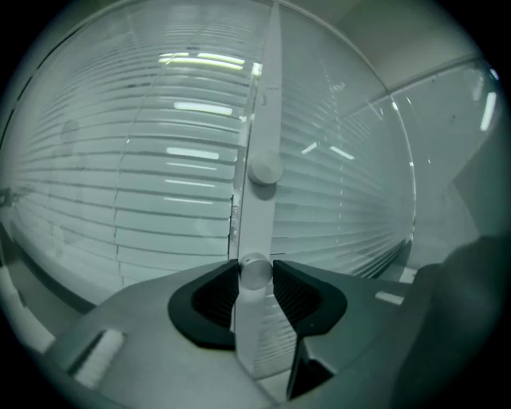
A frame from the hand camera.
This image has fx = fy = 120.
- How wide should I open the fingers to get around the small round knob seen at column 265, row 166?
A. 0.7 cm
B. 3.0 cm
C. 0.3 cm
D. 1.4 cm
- B
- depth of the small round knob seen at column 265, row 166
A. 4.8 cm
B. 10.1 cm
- B
